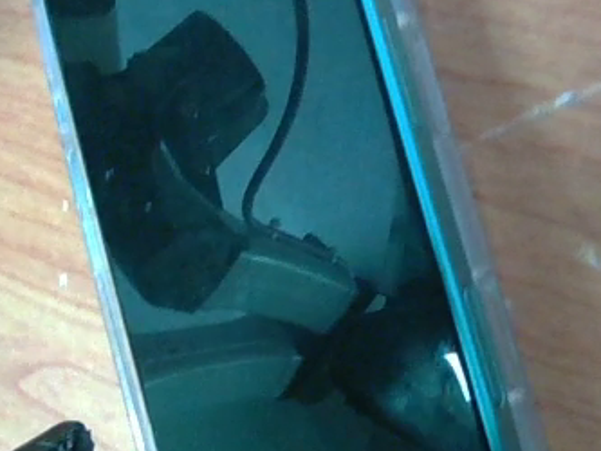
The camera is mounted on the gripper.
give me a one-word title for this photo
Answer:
reflection
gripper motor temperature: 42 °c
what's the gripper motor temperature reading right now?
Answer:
42 °c
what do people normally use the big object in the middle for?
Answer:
calls, messages and apps
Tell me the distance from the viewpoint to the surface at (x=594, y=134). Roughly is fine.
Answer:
11 centimetres
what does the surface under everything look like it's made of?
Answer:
it looks like wood, or something with a wood-grain finish.
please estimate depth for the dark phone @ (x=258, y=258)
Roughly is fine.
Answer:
12 centimetres
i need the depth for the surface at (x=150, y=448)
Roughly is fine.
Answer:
13 centimetres
